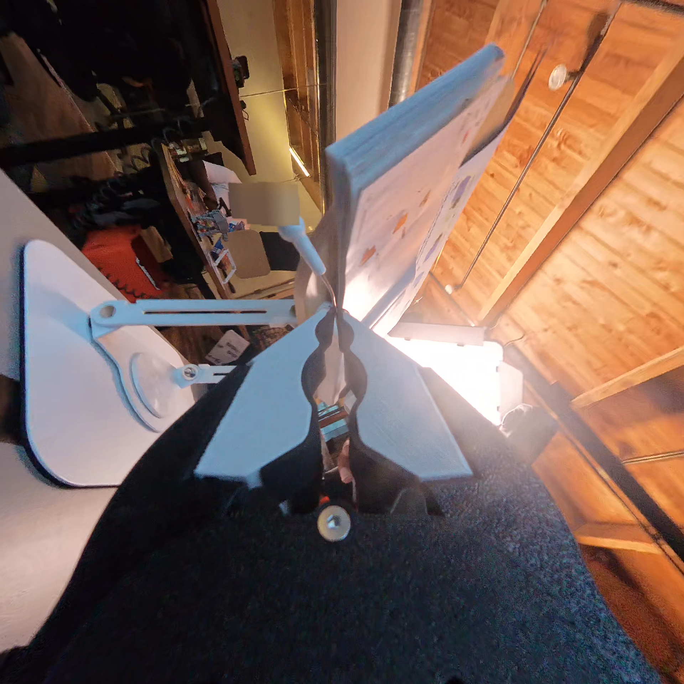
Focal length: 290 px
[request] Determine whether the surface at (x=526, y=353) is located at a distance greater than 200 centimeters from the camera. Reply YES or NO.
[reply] YES
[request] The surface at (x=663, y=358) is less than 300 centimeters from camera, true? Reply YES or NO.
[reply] YES
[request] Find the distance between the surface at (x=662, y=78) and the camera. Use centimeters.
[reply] Approx. 155.4 centimeters
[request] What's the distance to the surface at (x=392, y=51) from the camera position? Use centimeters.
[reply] Approx. 273.7 centimeters
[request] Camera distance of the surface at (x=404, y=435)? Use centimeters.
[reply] Approx. 7.3 centimeters
